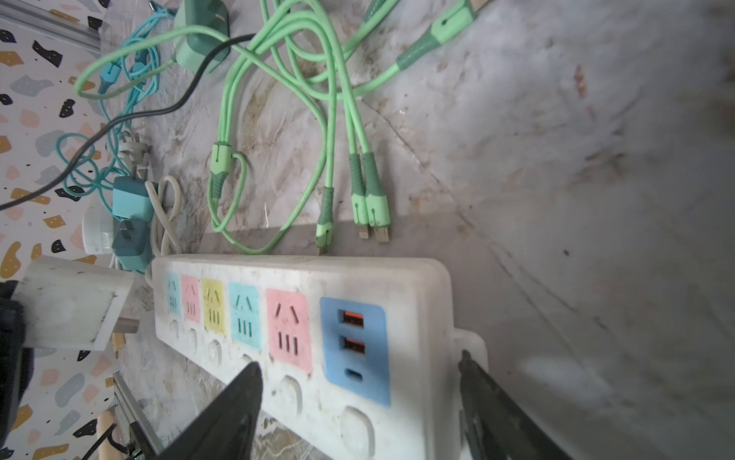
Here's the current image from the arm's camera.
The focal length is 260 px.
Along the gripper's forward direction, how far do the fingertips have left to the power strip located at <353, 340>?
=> About 0.006 meters.
